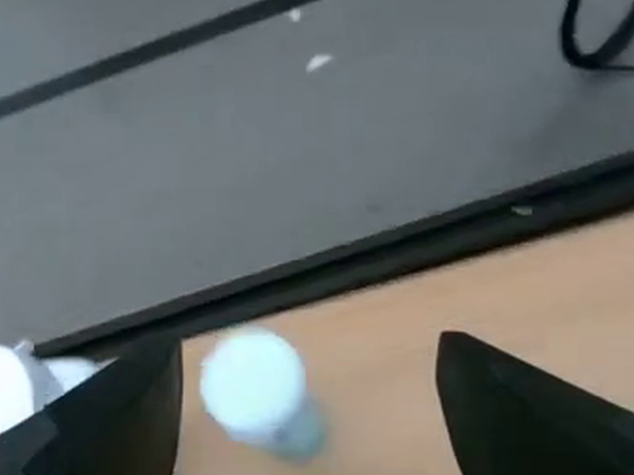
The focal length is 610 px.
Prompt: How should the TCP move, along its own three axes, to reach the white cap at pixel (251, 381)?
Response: Left: 1.0 cm, then down: 2.4 cm, then forward: 3.5 cm.

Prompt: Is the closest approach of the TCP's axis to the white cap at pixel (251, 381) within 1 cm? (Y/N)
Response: N.

